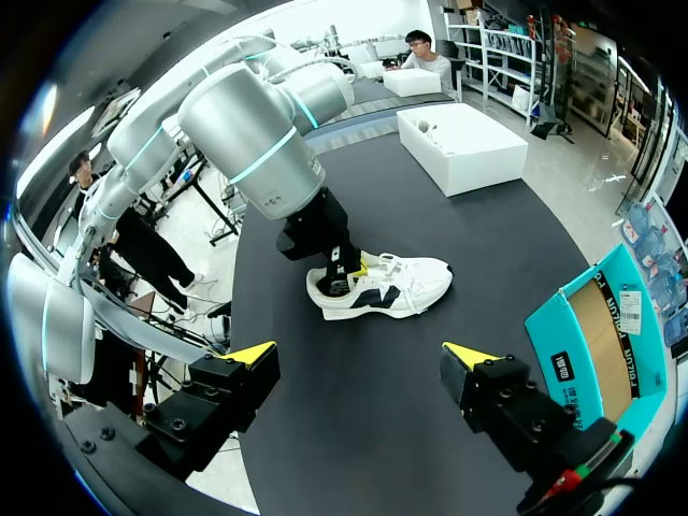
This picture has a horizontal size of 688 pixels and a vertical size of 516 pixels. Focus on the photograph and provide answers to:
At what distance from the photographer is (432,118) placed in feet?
2.27

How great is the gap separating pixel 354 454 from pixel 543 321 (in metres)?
0.43

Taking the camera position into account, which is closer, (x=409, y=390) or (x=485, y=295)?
(x=409, y=390)

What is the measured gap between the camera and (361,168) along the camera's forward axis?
757 mm

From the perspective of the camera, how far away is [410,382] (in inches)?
14.78

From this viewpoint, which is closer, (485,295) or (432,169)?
(485,295)

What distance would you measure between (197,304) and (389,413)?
6.644 feet

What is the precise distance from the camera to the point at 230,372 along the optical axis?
0.220 ft

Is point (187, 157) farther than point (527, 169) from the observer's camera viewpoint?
Yes

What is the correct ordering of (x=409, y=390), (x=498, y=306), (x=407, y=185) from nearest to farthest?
1. (x=409, y=390)
2. (x=498, y=306)
3. (x=407, y=185)

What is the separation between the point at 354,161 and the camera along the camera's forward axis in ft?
2.61

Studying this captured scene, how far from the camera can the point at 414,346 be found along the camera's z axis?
41.0cm

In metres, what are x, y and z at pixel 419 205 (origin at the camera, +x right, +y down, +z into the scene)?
(0.166, -0.164, 0.600)

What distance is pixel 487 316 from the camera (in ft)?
1.32

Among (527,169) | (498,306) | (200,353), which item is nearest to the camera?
(498,306)

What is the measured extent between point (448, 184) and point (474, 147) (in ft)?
0.85

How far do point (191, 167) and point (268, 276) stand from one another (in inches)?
74.18

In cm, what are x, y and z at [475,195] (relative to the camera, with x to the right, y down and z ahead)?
(33.7, -20.3, 57.7)

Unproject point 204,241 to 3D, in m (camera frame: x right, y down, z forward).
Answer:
(-1.770, -0.264, 2.125)

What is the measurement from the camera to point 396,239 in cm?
55.6

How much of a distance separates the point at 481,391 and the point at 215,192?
11.849ft

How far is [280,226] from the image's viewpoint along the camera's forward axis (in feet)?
2.26

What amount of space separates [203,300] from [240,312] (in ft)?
5.13
